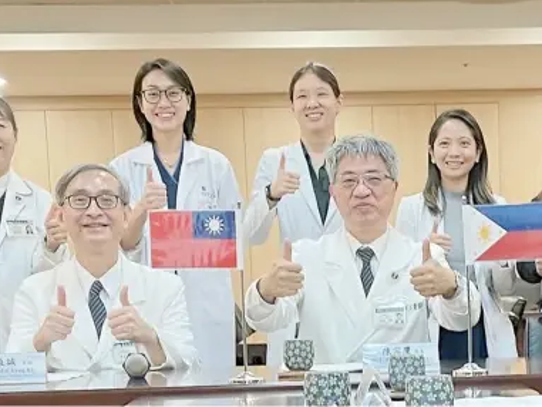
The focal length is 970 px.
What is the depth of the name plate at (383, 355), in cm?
221.7
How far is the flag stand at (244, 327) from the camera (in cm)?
225.2
